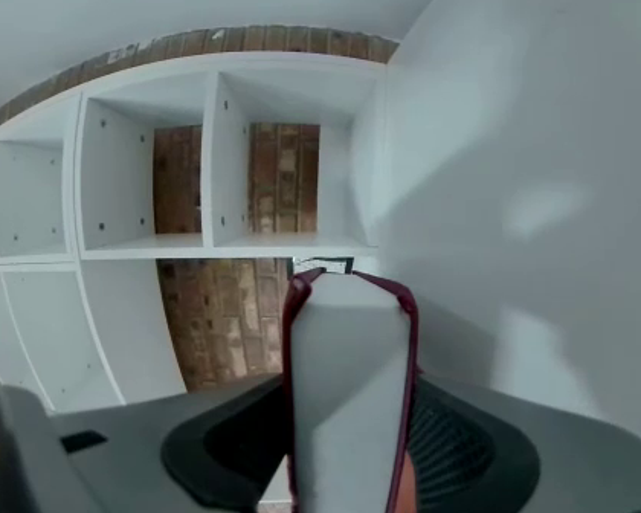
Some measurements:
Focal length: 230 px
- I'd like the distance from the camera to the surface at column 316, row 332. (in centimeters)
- 7.6 centimeters.
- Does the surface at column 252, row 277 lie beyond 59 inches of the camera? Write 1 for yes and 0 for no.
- 0
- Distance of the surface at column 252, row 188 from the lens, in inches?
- 24.2 inches.
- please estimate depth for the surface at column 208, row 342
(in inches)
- 27.2 inches.
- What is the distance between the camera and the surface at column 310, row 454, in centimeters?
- 7.6 centimeters.
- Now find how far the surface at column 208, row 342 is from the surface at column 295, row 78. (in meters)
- 0.735 meters.
